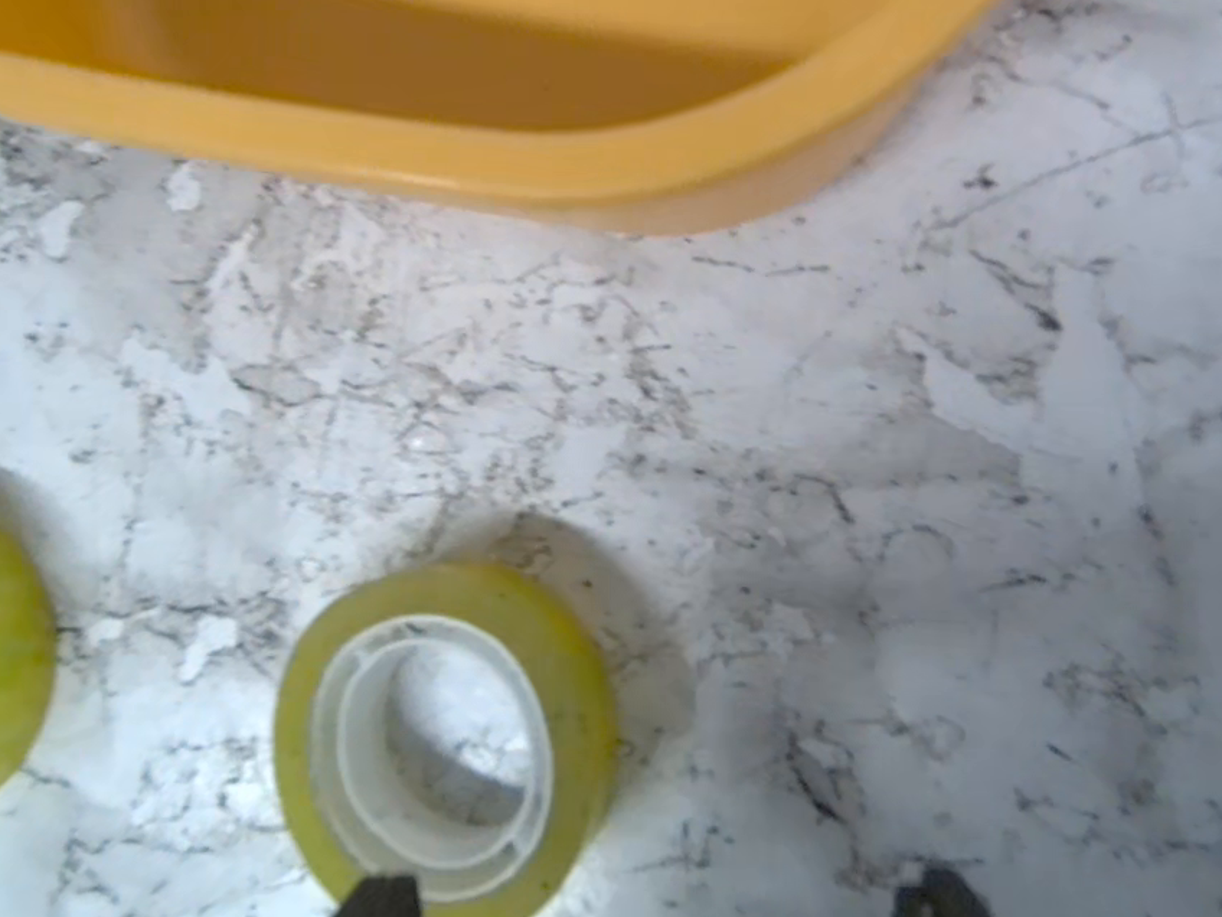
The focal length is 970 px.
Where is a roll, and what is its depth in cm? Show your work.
Location: (454, 633)
Edge pixels: (288, 668), (600, 821)
Apparent size = sqrt((600 - 288)^2 + (821 - 668)^2) = 347 px
Actual size: about 4.9 cm
Depth = focal length * actual size / apparent size = 970 * 4.9 / 347 = 13.7 cm
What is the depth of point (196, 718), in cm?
15.8
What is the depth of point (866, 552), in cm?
14.2
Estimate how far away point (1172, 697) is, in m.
0.133
